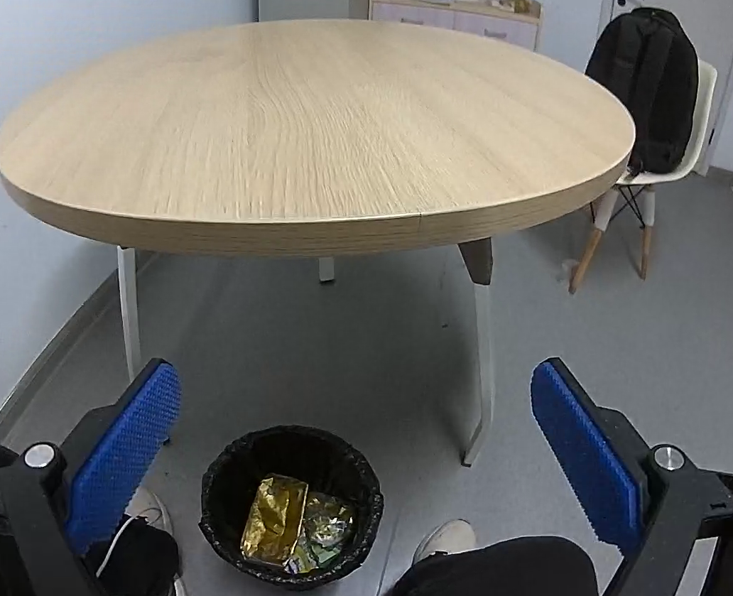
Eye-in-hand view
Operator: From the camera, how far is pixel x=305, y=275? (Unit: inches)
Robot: Roughly 51.2 inches
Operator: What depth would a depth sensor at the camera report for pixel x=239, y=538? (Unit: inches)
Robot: Roughly 23.6 inches
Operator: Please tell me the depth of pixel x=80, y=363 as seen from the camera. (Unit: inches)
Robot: Roughly 38.6 inches
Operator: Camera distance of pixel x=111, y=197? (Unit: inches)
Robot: Roughly 9.0 inches
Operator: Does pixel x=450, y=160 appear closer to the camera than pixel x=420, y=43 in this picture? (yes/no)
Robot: Yes
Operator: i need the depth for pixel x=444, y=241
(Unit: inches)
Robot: Roughly 9.5 inches
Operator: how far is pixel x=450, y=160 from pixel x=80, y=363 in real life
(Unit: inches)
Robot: Roughly 43.9 inches
